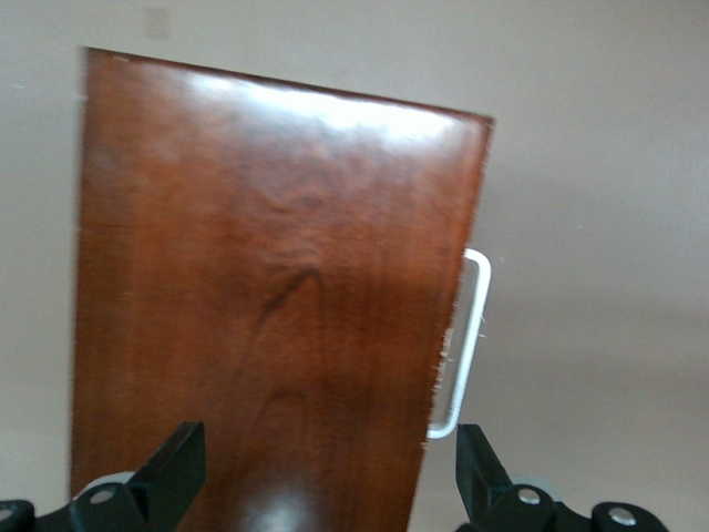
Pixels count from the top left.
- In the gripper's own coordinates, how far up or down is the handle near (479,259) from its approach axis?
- up: 55 millimeters
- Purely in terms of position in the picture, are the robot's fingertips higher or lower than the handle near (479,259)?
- lower
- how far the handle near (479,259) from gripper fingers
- 220 millimeters
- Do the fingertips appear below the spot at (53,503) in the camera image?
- no
